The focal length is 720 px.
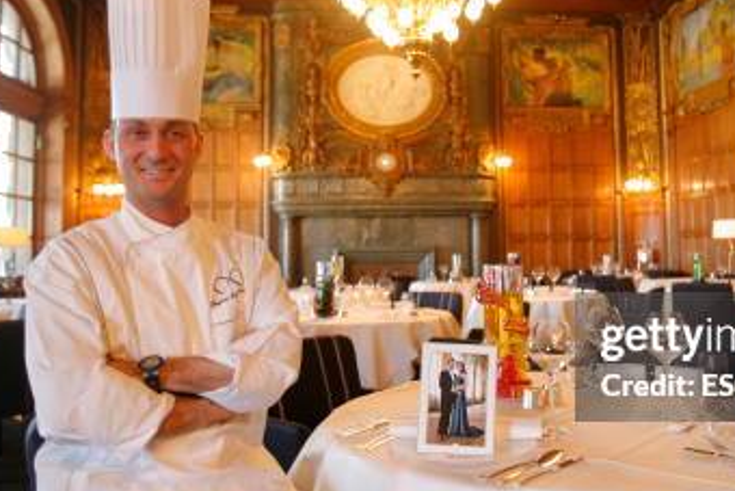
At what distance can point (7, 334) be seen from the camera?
4.61 m

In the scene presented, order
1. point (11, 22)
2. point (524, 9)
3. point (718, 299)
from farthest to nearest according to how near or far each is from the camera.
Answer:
point (524, 9) → point (11, 22) → point (718, 299)

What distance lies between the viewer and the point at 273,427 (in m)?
2.28

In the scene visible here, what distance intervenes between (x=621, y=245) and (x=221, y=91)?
24.9ft

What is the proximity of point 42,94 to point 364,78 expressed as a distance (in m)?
4.93

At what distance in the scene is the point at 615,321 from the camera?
2096mm

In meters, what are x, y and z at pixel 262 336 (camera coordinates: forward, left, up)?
(1.78, 0.24, -0.21)

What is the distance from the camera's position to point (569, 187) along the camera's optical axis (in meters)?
12.8

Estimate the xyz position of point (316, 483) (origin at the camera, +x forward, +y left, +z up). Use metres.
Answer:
(1.77, 0.11, -0.56)

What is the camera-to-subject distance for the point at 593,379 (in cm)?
214

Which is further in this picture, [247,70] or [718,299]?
[247,70]

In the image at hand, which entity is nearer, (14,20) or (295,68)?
(14,20)

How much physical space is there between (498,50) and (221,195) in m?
5.51

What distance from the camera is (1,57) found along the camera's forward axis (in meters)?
10.2

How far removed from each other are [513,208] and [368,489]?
1150cm

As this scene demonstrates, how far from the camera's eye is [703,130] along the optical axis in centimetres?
1056

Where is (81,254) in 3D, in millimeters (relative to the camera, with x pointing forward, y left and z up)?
(1703, 630, -16)

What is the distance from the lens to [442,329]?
5122 mm

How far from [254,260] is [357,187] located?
10.5 metres

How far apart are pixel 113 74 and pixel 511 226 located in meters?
11.4

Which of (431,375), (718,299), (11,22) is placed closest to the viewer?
(431,375)

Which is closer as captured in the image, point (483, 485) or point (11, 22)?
point (483, 485)

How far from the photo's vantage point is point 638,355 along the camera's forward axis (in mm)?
2382
